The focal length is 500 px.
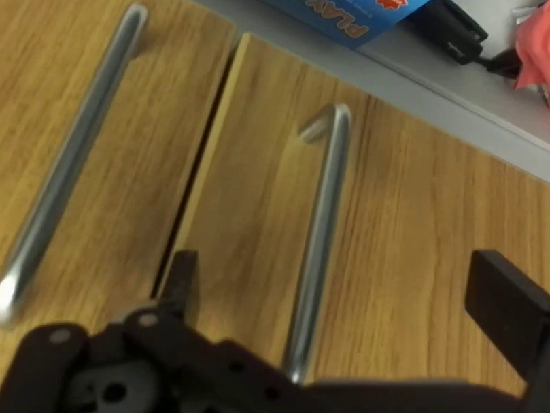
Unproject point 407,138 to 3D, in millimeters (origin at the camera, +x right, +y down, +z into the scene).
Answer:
(59, -30, 229)

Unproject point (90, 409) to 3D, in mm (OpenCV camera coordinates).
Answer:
(-40, 45, 106)

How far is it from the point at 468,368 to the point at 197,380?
6.16 inches

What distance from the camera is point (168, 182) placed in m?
0.18

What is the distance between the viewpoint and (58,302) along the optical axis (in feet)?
0.48

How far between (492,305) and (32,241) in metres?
0.13

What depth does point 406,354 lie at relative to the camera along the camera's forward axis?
19.9 centimetres

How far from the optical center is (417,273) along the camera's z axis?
0.21 m

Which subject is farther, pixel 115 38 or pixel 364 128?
pixel 364 128

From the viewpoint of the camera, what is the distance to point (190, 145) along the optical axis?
184mm

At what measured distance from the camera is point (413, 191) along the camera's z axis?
0.730 ft

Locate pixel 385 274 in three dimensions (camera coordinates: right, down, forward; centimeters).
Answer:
(4.4, 2.7, 20.5)

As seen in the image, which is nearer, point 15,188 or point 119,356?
point 119,356

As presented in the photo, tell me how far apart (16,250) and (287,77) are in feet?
0.43

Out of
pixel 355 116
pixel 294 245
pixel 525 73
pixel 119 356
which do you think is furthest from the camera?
pixel 525 73

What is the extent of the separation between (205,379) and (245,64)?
14.6 centimetres

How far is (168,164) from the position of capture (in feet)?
0.58

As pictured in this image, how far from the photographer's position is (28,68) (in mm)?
161

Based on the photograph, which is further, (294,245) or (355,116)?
(355,116)

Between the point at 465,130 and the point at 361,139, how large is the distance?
0.64 metres

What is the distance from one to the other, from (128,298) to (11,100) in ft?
0.24

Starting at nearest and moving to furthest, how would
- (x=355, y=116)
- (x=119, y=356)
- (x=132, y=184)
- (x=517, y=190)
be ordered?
(x=119, y=356)
(x=132, y=184)
(x=355, y=116)
(x=517, y=190)

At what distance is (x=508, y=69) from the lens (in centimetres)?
83.2
